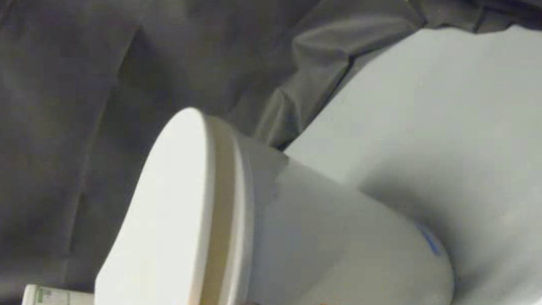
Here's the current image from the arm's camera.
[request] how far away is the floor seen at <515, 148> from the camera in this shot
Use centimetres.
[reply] around 37.5 centimetres
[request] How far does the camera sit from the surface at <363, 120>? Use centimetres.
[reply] around 72.2 centimetres
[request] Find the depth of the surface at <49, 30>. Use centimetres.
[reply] around 64.9 centimetres
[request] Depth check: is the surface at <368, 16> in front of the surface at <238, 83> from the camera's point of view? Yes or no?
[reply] yes
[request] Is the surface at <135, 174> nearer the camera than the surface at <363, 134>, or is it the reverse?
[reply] the surface at <363, 134>
